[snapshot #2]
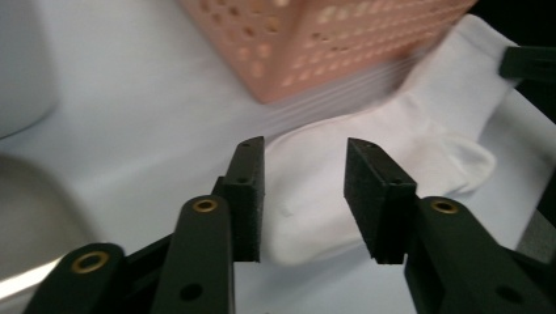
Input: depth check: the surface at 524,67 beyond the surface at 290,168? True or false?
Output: True
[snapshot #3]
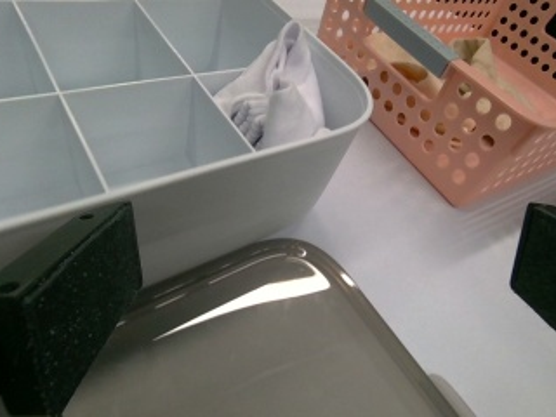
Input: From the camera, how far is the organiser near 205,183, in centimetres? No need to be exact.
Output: Around 13 cm
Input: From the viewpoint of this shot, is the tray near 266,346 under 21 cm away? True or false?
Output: True
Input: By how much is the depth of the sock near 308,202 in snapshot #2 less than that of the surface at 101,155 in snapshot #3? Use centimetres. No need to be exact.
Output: 4 cm
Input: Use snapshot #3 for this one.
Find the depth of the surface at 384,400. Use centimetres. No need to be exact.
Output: Around 16 cm
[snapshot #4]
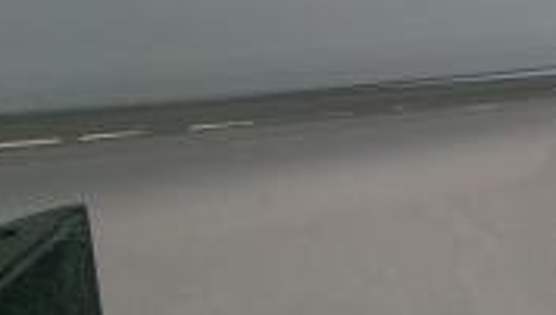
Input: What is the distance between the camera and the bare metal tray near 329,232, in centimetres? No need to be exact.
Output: Around 17 cm
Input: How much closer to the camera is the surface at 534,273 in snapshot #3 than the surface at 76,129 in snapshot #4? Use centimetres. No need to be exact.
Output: 9 cm
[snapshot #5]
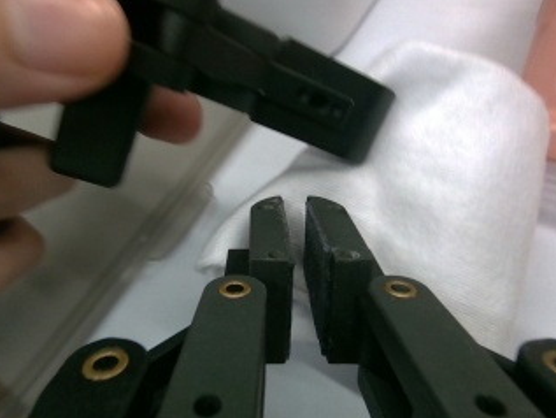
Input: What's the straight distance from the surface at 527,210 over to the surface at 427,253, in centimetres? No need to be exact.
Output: Around 4 cm
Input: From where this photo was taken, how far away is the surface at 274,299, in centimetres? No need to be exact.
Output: Around 8 cm
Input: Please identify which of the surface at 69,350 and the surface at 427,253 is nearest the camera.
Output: The surface at 427,253
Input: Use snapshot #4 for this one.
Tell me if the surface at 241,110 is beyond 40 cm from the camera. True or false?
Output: False
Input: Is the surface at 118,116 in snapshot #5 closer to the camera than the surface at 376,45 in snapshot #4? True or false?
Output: True
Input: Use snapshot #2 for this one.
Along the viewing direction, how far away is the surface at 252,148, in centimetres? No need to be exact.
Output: Around 10 cm
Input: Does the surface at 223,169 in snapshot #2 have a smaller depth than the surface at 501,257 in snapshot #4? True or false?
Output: True
